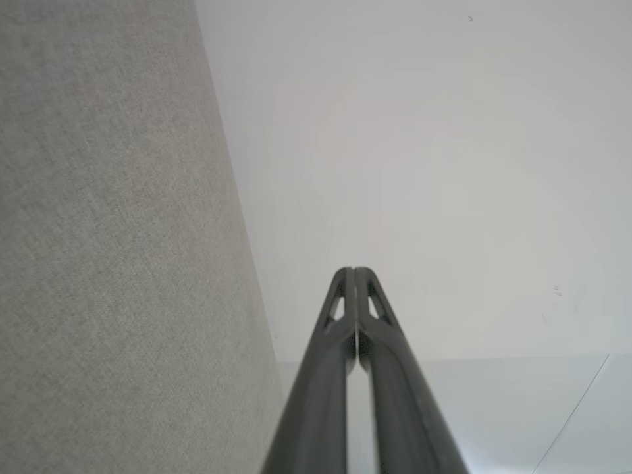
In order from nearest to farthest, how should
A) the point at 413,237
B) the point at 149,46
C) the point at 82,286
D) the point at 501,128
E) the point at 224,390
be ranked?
the point at 82,286 < the point at 149,46 < the point at 224,390 < the point at 501,128 < the point at 413,237

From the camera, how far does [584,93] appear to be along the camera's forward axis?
409 millimetres

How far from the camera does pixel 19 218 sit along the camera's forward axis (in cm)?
15.0

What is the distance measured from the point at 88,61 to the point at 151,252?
117 mm

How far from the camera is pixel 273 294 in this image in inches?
27.71

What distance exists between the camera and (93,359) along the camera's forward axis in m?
0.19

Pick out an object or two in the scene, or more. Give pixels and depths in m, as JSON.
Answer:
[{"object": "pale wall", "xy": [496, 165], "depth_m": 0.485}]

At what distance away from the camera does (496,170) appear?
19.22 inches

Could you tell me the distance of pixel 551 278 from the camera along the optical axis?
56.2 cm

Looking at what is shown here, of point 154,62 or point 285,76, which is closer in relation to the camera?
point 154,62

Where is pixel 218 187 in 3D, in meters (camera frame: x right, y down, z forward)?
(-0.098, -0.050, 0.340)

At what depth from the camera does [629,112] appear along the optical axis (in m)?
0.41

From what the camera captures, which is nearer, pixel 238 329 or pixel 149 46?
pixel 149 46

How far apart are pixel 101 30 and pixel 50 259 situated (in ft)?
0.43

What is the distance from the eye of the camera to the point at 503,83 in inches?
16.86

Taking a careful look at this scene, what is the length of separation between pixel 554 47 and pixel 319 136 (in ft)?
1.17

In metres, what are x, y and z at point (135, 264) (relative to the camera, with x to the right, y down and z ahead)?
(-0.113, 0.017, 0.218)

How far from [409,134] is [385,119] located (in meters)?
0.04
